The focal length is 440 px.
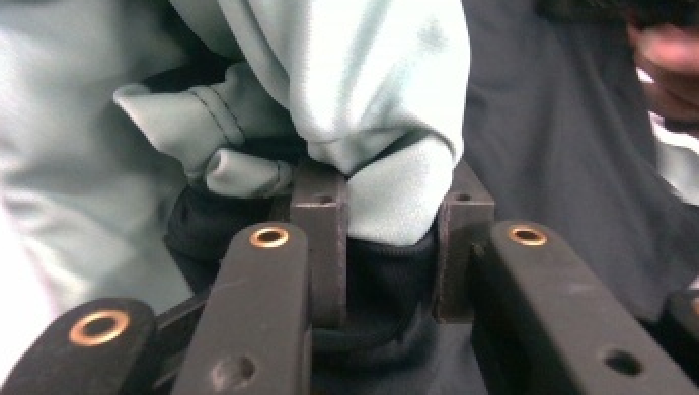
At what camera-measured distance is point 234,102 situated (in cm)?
10.8

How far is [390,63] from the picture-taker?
0.290 ft

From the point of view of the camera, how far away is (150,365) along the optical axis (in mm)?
61

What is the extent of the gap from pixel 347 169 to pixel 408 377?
0.053m

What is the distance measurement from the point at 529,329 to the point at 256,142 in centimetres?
7.7

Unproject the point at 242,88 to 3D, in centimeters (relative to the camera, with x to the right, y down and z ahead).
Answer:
(-2.6, -2.7, 10.8)

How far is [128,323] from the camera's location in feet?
0.201

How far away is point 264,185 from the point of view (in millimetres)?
105

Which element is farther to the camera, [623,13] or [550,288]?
[623,13]

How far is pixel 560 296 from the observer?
0.206ft

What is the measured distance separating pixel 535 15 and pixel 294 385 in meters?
0.231

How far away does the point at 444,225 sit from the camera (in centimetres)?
8.9

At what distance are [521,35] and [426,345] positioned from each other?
0.178 meters

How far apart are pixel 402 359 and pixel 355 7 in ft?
0.257

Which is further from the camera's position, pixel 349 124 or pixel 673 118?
pixel 673 118

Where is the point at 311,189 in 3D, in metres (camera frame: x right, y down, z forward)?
(-0.008, -0.002, 0.090)

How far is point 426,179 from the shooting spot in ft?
0.294

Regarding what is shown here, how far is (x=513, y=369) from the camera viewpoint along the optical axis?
0.068 m

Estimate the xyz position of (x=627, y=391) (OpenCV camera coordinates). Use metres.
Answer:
(0.031, 0.022, 0.048)

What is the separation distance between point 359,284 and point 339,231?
0.063 ft

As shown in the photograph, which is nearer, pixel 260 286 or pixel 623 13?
pixel 260 286

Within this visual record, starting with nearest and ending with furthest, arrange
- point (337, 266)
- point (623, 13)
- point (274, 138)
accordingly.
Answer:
point (337, 266) < point (274, 138) < point (623, 13)

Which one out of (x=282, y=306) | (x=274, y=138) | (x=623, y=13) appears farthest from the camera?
(x=623, y=13)
